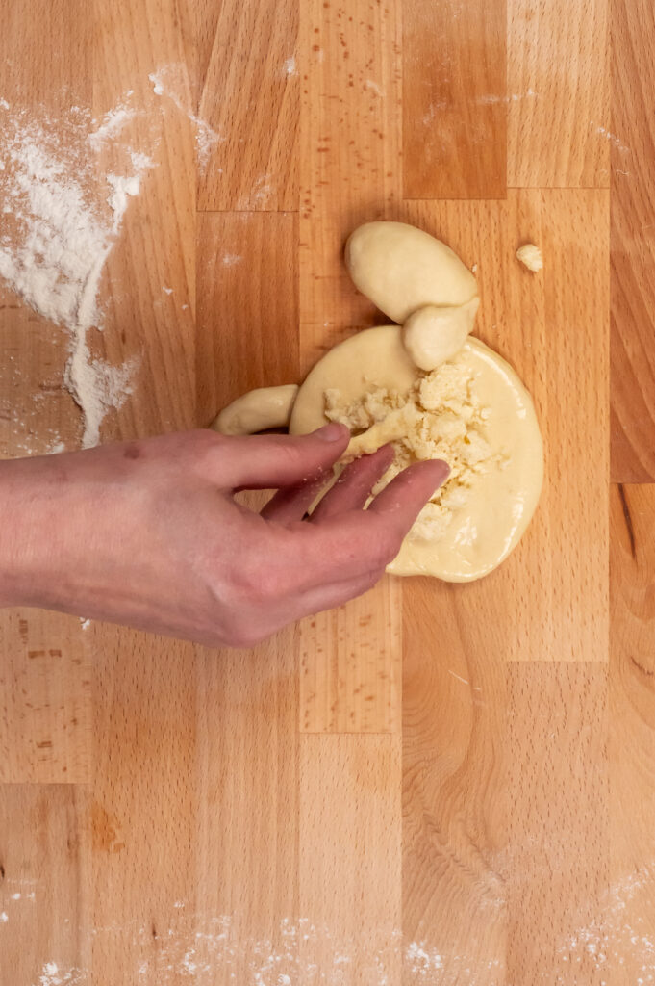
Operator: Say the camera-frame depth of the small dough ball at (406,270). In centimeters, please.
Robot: 45.2 cm
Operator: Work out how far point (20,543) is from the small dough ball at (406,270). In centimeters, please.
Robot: 18.8 cm
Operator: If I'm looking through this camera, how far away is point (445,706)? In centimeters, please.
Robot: 47.8 cm
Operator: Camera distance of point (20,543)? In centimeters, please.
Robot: 35.4 cm
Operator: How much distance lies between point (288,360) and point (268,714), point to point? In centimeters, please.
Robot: 14.7 cm
